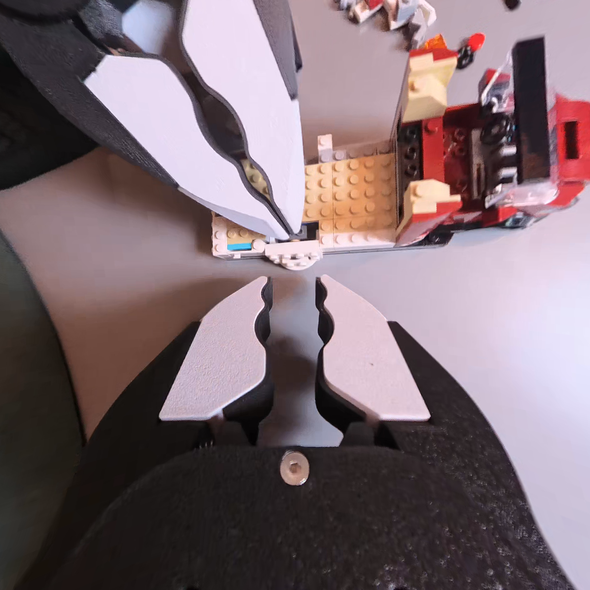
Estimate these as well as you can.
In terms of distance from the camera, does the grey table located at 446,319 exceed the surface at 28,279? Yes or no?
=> No.
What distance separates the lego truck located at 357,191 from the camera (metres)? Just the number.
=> 0.133
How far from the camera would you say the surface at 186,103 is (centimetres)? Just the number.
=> 9.1
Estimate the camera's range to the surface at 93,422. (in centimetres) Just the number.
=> 19.5
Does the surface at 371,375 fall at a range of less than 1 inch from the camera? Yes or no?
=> No.
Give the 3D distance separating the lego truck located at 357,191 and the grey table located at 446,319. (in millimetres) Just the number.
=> 87
